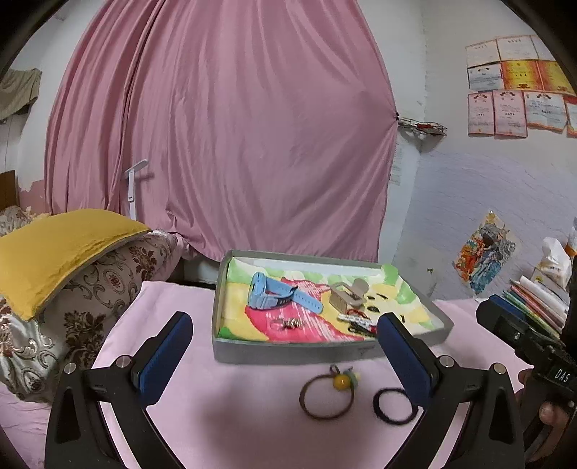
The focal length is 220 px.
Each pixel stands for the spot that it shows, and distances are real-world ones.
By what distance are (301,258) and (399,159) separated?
1.163 m

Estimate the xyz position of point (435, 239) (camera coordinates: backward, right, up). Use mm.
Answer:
(-1065, 865, 66)

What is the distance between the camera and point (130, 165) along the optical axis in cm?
100.4

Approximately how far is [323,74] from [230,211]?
3.098ft

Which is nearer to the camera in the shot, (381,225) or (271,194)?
(271,194)

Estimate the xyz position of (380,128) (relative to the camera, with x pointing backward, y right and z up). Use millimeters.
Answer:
(-1065, 557, 716)

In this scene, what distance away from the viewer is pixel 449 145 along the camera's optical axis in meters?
0.903

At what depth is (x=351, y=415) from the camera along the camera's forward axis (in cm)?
16.1

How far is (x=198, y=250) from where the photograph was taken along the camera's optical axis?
119.7cm

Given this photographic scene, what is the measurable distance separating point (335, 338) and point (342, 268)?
0.222m

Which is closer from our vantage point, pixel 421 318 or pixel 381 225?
pixel 421 318

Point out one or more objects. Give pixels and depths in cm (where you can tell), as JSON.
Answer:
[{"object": "grey tray", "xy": [288, 352], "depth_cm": 20.2}, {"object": "tissue pack", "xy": [554, 263]}, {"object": "pink curtain", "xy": [224, 126], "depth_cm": 101.4}, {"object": "yellow pillow", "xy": [61, 248]}, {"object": "black hair tie", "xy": [392, 403]}, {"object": "blue watch", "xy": [273, 294]}]

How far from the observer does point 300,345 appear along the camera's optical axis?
0.199 m

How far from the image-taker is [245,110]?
0.990m

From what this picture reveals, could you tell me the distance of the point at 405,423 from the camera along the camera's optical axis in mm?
147

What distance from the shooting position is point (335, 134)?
106.2cm

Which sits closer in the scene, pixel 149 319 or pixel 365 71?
pixel 149 319

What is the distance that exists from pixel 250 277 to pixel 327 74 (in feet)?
3.846
